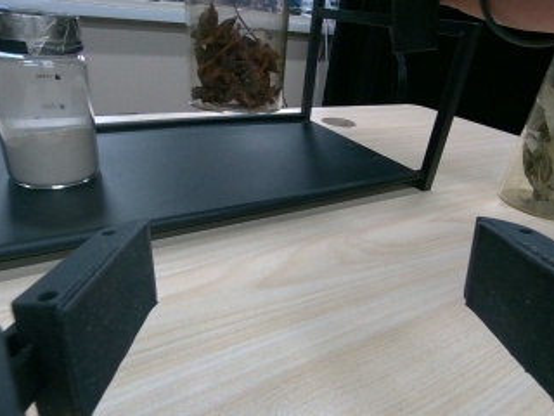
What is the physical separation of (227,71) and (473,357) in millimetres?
207

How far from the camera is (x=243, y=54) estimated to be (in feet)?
0.761

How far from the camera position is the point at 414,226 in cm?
27.8

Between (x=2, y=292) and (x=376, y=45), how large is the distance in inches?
59.76

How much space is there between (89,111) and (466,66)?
281 mm

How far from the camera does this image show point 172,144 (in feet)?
1.173

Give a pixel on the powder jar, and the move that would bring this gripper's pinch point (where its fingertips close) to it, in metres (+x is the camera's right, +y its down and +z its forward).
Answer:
(40, 99), offset (-0.154, -0.073, 0.114)

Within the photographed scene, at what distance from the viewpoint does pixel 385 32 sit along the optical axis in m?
1.429

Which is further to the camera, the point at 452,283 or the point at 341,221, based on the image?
the point at 341,221

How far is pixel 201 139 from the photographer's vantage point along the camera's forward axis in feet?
1.242

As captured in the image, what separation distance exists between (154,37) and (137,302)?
62.26 inches

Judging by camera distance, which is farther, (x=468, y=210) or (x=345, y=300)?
(x=468, y=210)

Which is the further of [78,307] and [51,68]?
[51,68]

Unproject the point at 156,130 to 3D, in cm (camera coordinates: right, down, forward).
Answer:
(-12.3, -7.9, 38.7)

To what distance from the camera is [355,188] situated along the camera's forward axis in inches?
11.84

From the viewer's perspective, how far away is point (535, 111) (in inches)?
11.88

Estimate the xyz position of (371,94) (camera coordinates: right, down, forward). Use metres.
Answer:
(0.387, -0.465, 1.535)

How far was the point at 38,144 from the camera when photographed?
0.239 meters
